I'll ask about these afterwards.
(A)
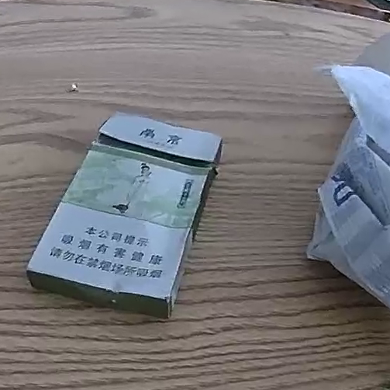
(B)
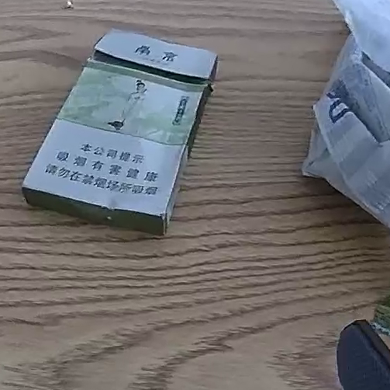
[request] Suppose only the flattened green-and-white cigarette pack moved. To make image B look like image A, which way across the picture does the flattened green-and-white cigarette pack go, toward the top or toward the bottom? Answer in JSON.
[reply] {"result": "toward the bottom"}
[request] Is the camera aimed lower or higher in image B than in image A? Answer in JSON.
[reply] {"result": "lower"}
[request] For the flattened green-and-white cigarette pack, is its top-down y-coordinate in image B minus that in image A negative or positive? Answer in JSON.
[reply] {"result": "negative"}
